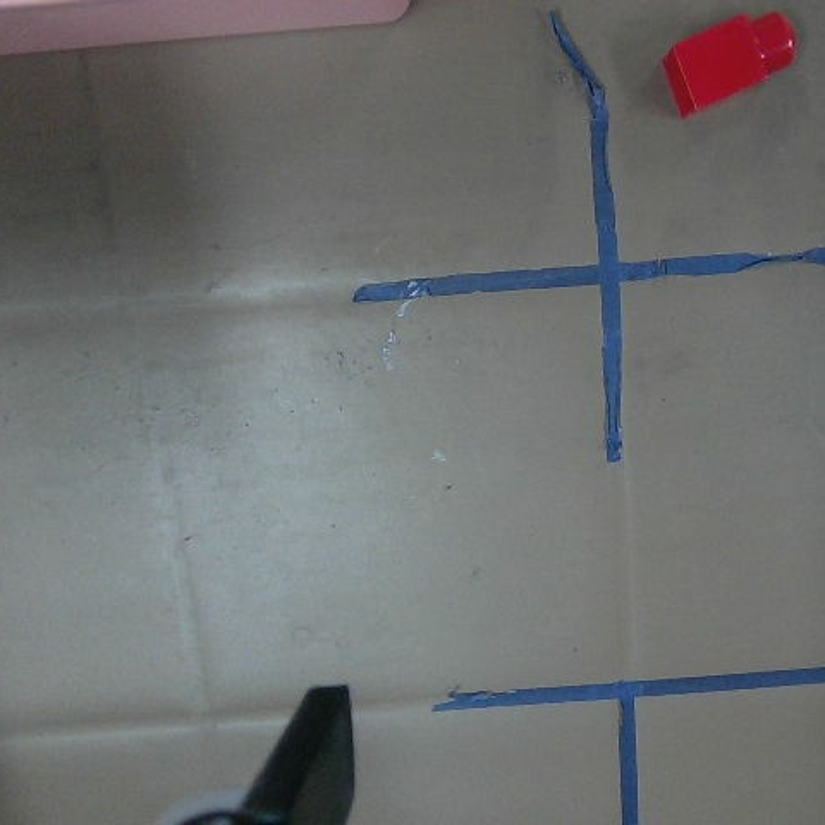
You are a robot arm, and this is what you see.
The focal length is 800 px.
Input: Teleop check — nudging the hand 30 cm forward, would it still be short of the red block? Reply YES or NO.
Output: NO
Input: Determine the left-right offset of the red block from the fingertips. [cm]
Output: 7.8 cm right.
